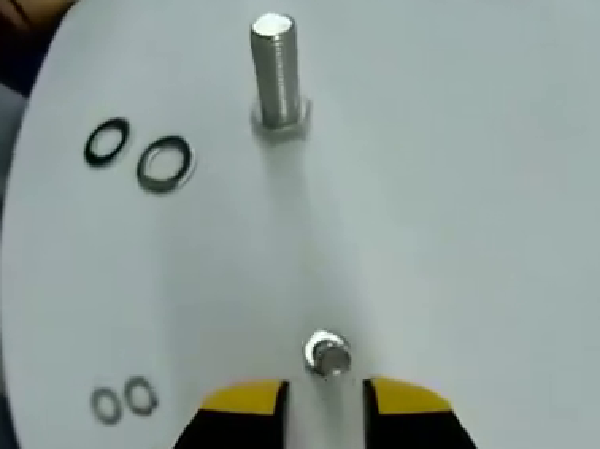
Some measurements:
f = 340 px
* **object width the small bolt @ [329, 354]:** 20 mm
